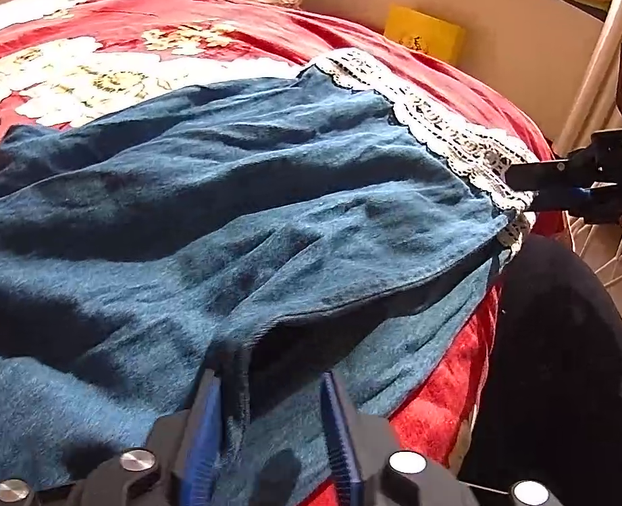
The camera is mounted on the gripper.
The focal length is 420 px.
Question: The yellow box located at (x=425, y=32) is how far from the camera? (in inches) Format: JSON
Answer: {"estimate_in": 50.7}

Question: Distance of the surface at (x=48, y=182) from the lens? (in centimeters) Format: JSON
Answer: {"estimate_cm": 14.2}

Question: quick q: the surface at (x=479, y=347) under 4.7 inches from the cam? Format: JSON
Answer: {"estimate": false}

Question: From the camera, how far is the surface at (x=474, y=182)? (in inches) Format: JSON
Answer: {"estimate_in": 9.7}

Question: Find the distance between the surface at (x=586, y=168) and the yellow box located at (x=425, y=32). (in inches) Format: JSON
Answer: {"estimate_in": 52.2}

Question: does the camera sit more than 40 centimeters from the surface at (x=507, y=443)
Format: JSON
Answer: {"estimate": false}

